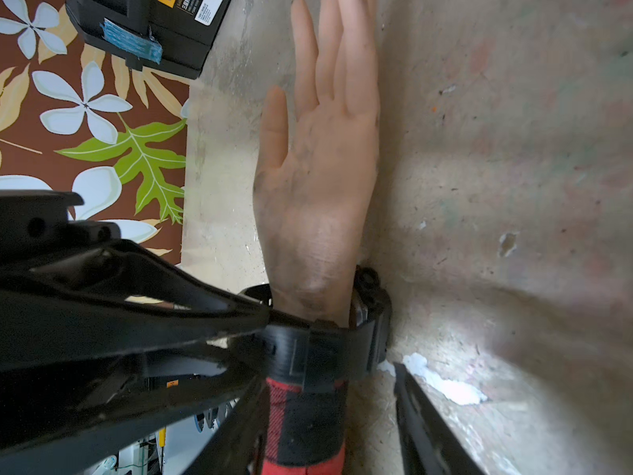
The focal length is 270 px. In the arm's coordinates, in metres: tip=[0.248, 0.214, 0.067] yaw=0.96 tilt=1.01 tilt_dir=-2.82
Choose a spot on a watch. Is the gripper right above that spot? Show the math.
Watch: at (371, 324)
Going straight down, the gripper lands at: (427, 352)
Offset right in the picture ≈ -0.010 m
Offset up in the picture ≈ 0.015 m
Picture right, in the arm's axes = (cos(yaw), sin(yaw)) = (cos(0.96), sin(0.96)) = (0.574, 0.819)
Picture up, in the arm's axes = (-sin(yaw), cos(yaw)) = (-0.819, 0.574)
Move = offset right · picture right + offset up · picture up = -0.010 · (0.574, 0.819) + 0.015 · (-0.819, 0.574) = (-0.018, 0.000) m
Goal = tip + move = (0.248, 0.214) + (-0.018, 0.000) = (0.230, 0.214) m
Length of the move = √((-0.018)² + 0.000²) = 0.018 m
Lined up (within 0.02 m)? 0.018 < 0.02, so yes
